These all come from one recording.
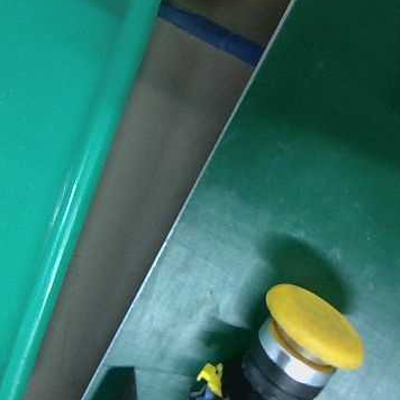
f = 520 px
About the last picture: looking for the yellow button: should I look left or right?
Right
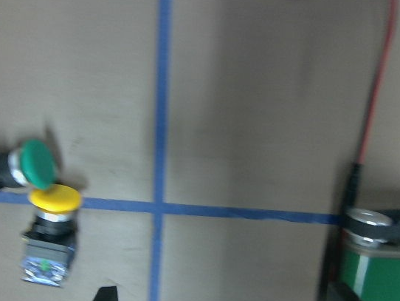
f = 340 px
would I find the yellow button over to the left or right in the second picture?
Left
